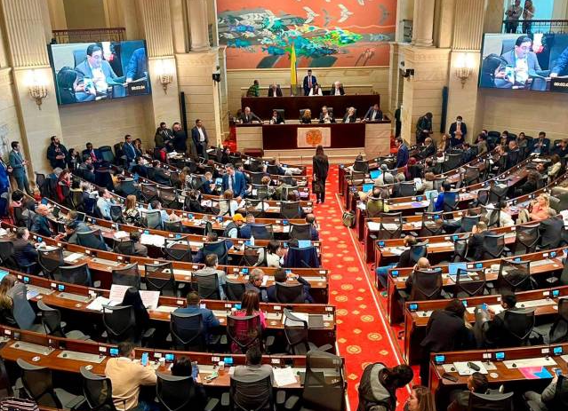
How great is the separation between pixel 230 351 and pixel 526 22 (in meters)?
16.0

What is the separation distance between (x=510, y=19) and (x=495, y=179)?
25.0ft

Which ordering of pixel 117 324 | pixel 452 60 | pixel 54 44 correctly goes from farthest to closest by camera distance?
pixel 452 60
pixel 54 44
pixel 117 324

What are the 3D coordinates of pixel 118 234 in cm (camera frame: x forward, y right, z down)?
(1085, -314, 56)

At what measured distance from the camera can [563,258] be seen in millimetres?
9250

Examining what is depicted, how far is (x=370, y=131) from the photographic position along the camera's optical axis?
20.0 meters

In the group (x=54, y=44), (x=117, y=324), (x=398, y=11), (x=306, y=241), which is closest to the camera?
(x=117, y=324)

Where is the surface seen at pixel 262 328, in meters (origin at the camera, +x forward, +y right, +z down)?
(7.31, -0.28, 1.61)

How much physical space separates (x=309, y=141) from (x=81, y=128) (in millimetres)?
7557

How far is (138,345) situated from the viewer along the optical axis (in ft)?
25.1

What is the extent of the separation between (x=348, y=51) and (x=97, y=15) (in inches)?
407

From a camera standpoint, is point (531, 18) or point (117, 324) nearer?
point (117, 324)

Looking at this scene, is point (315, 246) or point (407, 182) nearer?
point (315, 246)

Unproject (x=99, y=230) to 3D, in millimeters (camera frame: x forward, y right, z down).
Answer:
(10370, -3356, 455)

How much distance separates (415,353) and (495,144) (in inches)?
476

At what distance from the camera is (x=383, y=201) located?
12.2 meters

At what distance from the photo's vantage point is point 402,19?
23224 millimetres

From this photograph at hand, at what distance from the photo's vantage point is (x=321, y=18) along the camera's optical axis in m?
24.3

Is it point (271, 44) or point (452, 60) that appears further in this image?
point (271, 44)

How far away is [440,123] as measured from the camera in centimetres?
2050

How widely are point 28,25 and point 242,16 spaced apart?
10626 millimetres

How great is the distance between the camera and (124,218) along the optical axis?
460 inches

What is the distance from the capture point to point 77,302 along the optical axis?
826 cm
